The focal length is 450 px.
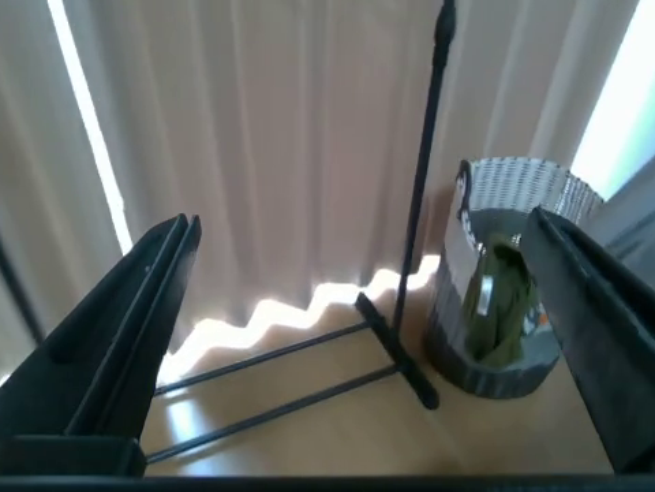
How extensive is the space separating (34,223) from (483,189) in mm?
1010

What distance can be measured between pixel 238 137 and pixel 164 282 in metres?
0.802

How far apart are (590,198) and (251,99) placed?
2.634ft

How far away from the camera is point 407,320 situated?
1.264 m

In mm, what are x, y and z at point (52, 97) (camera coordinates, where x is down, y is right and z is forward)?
(-243, -451, 731)

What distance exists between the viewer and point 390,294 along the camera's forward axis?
134.6 cm

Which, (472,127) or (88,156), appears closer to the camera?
(88,156)

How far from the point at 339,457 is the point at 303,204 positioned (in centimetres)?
56.9

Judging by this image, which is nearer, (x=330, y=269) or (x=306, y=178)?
(x=306, y=178)

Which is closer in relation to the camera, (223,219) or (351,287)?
(223,219)

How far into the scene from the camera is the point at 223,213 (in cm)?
99.6

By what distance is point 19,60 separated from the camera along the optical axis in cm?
69.3

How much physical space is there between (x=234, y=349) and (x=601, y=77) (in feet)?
4.255

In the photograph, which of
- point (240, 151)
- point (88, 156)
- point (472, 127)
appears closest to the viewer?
point (88, 156)

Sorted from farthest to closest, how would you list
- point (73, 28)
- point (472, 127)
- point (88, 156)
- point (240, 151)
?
point (472, 127) → point (240, 151) → point (88, 156) → point (73, 28)

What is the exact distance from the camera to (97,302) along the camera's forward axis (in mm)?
150

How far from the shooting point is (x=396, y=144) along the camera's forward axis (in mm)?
1112

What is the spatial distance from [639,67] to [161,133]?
1.276 m

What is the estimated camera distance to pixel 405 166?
3.836ft

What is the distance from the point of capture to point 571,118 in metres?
1.358

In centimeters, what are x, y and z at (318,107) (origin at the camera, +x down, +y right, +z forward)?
(-29.5, -1.9, 95.5)

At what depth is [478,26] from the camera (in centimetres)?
102.8

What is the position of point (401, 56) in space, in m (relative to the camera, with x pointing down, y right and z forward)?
(-0.416, 0.164, 0.985)
